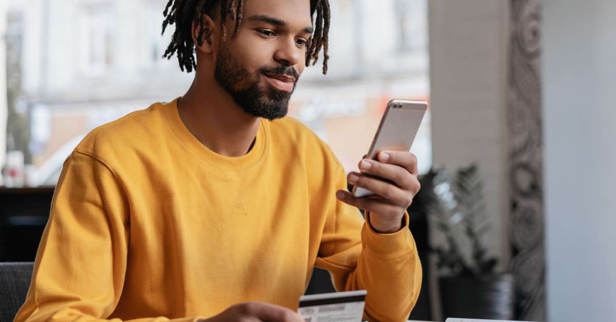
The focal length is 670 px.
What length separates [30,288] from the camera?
0.90m

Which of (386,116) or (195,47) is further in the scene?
(195,47)

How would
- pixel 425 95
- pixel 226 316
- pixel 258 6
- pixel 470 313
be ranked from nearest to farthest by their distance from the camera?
pixel 226 316, pixel 258 6, pixel 470 313, pixel 425 95

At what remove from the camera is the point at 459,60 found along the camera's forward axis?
3.34 m

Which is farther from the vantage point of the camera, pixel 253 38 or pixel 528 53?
pixel 528 53

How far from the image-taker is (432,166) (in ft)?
10.4

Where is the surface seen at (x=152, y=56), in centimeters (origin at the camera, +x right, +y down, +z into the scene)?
(-119, -80, 513)

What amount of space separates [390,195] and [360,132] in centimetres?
397

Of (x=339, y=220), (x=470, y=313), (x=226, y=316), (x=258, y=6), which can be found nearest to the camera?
(x=226, y=316)

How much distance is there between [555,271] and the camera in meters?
3.30

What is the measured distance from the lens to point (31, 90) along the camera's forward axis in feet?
17.1

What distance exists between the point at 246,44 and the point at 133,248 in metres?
0.36

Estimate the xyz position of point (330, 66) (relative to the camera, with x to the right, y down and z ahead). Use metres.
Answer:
(0.16, -0.68, 4.87)

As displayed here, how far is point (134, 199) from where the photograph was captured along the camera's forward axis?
3.19 feet

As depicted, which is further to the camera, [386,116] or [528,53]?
[528,53]

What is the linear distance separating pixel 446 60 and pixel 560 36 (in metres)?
0.55

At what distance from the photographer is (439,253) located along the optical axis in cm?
296

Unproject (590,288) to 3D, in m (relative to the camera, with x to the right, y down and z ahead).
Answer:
(1.34, 0.61, 3.20)

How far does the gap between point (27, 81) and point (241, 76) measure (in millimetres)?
4588

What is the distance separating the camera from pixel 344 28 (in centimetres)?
482

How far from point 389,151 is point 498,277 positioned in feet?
6.61

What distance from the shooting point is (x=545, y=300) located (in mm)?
3160

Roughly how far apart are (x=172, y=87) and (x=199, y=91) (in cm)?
403
